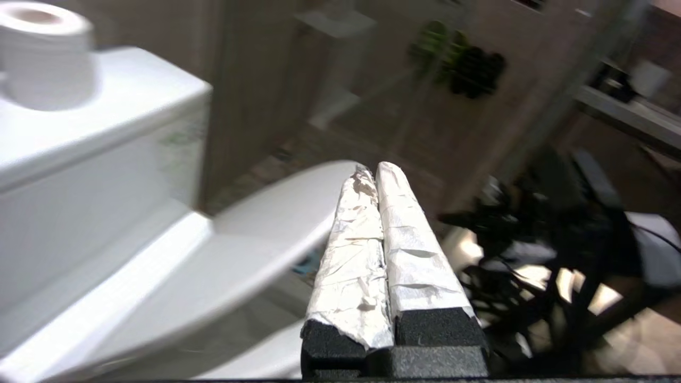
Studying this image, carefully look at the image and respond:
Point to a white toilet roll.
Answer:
(45, 53)

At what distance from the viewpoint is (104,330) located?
0.55 m

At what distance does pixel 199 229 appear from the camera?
72.8 centimetres

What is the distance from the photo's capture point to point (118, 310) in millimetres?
576
